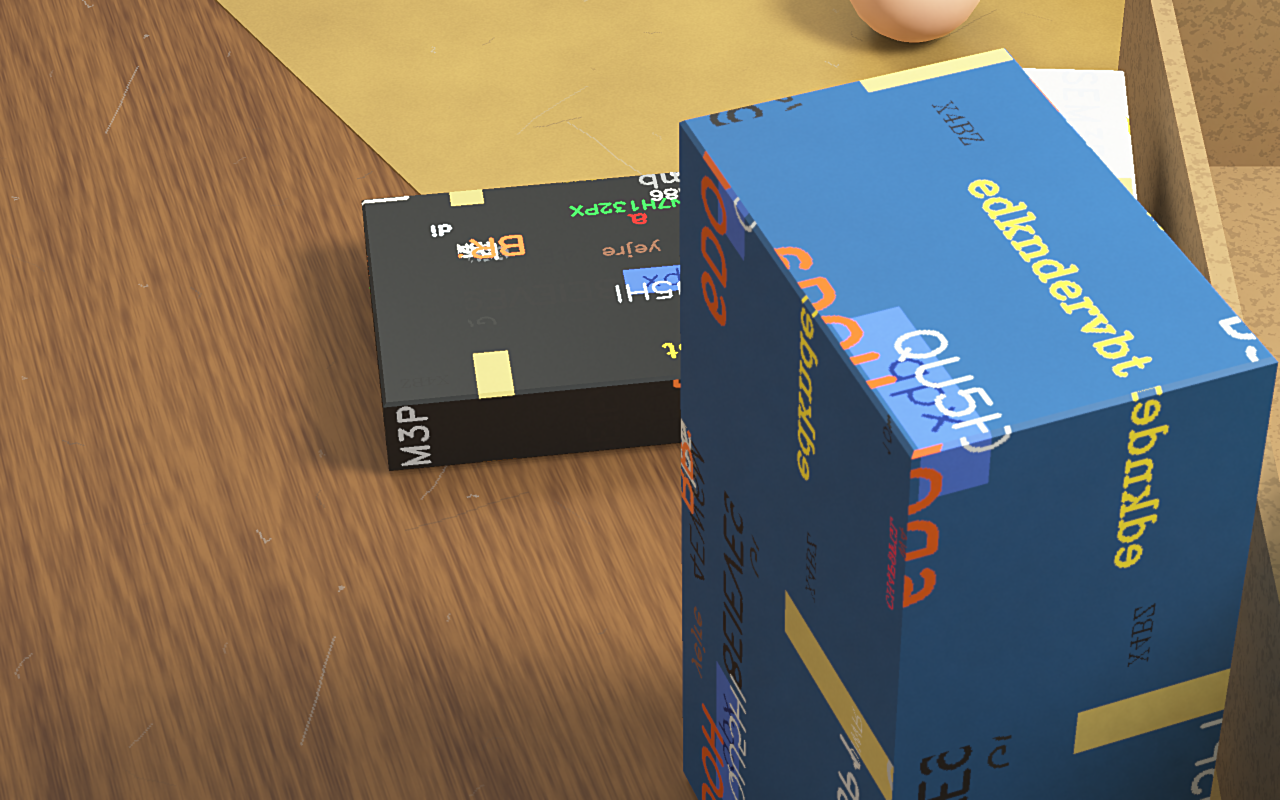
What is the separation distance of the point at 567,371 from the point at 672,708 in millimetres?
95

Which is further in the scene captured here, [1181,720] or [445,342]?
[445,342]

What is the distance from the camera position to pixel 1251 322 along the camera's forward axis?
741mm

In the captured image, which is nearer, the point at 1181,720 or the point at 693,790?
the point at 1181,720

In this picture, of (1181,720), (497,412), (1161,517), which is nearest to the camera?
(1161,517)

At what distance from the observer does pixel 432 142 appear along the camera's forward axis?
811mm

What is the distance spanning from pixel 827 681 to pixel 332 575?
19.0cm

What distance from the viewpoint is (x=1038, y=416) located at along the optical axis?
461 mm

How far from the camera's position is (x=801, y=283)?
1.600 ft

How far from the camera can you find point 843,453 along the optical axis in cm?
48.4

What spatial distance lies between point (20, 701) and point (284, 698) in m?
0.057

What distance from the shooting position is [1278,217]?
0.775 metres

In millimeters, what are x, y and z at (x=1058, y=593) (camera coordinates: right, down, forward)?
(68, 31, 486)

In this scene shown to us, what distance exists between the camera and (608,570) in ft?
2.232

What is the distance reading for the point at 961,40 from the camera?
0.847 meters

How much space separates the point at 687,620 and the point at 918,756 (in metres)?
0.107

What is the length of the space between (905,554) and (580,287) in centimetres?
26.9

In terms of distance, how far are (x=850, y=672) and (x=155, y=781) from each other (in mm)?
189

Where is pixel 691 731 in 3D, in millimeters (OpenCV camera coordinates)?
(11, 68, 616)

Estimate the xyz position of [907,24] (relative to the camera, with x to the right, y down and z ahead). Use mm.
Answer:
(74, -104, 827)

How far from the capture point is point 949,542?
46.9 centimetres

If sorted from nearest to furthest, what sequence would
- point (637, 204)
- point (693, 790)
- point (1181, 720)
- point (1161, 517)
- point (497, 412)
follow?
1. point (1161, 517)
2. point (1181, 720)
3. point (693, 790)
4. point (497, 412)
5. point (637, 204)
